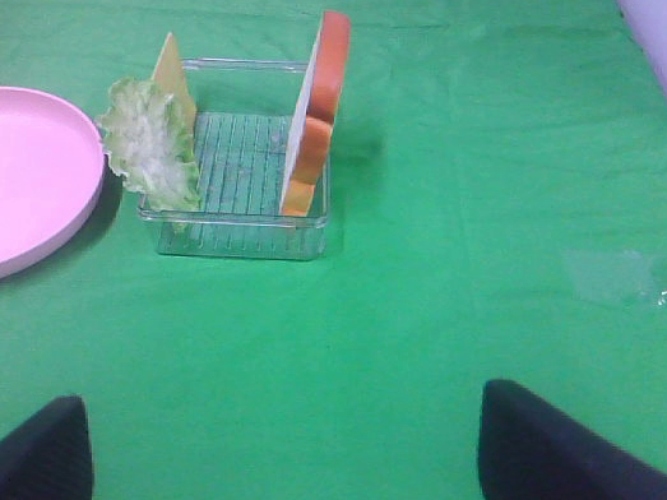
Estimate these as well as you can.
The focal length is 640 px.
Taken left-right from the claw, the bread slice at (x=316, y=107) is located 0.033 metres to the right.
To point straight at the bread slice at (x=316, y=107), the robot's hand shifts in its camera picture up.
